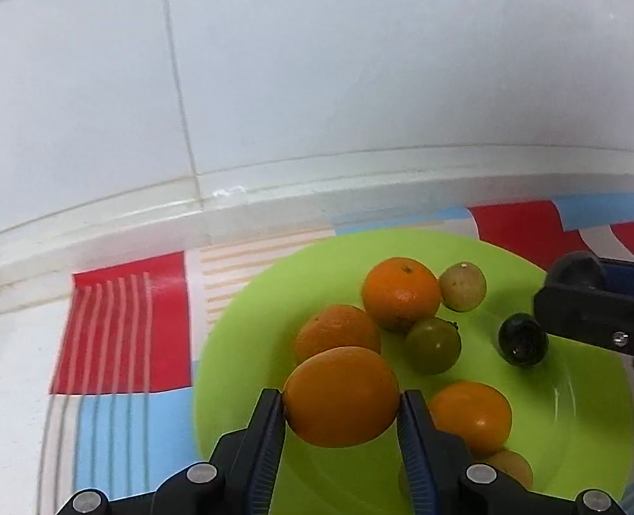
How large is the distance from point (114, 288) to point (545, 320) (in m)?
0.238

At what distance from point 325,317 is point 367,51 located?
0.160m

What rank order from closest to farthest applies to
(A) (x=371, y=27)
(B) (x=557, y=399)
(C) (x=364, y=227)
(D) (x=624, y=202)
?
(B) (x=557, y=399)
(A) (x=371, y=27)
(C) (x=364, y=227)
(D) (x=624, y=202)

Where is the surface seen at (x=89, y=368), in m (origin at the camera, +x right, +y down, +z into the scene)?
(-0.128, 0.058, 0.188)

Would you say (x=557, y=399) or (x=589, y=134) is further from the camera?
(x=589, y=134)

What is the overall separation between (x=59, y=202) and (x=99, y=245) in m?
0.044

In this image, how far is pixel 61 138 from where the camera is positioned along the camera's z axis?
0.661 ft

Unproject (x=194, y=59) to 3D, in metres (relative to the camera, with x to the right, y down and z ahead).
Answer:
(-0.070, -0.114, 0.197)

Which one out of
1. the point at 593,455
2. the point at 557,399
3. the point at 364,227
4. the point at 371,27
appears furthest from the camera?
the point at 364,227

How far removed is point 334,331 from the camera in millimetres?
166

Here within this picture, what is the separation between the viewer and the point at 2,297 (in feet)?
0.772

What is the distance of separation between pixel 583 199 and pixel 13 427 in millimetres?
463

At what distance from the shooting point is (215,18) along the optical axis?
18.6 cm

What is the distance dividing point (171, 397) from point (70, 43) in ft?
0.678

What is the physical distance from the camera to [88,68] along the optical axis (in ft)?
0.598

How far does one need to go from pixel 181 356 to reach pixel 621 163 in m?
0.409

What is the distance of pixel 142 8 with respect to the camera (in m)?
0.170

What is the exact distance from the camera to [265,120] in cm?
23.1

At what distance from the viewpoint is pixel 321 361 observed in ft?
0.349

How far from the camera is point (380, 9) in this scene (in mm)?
199

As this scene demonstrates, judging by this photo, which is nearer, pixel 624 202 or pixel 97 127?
pixel 97 127

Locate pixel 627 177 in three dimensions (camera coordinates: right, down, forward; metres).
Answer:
(0.303, -0.089, 0.295)
